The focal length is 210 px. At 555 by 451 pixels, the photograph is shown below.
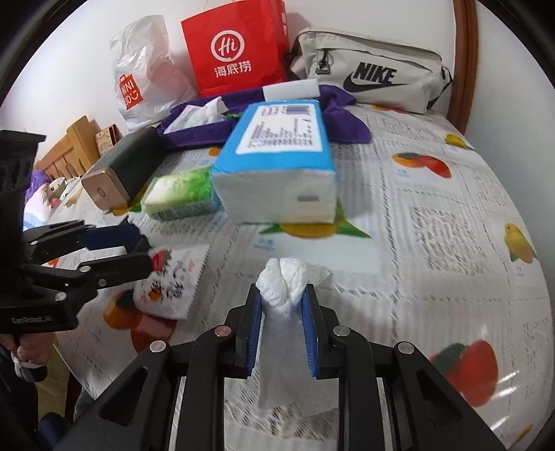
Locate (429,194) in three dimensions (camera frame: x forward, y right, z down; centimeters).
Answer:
(18.3, 15.5, -4.4)

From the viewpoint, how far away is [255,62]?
35.8 centimetres

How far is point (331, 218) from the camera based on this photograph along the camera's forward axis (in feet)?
0.547

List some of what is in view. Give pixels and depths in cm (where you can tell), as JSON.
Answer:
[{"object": "grey Nike pouch", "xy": [370, 76], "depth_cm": 31.7}, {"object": "crumpled white tissue", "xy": [282, 305], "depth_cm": 10.7}, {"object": "red paper bag", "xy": [239, 49]}, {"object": "white plastic bag", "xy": [145, 69]}, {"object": "fruit-print tablecloth", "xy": [433, 222], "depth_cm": 16.0}]

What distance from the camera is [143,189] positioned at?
245mm

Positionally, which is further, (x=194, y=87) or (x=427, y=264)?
(x=194, y=87)

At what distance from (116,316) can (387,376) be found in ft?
0.638

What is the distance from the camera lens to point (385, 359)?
0.064 meters

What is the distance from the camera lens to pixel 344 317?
123 mm

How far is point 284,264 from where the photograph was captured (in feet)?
0.389

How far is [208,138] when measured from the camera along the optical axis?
0.269 metres

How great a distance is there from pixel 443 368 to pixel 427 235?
0.110m

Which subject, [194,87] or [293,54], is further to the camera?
[194,87]

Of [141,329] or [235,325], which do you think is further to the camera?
[141,329]

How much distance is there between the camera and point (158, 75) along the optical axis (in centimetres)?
34.6

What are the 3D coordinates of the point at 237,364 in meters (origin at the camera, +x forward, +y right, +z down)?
(0.064, -0.016, 0.045)

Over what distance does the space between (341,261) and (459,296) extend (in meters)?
0.101

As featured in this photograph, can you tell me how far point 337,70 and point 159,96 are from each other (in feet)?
1.400
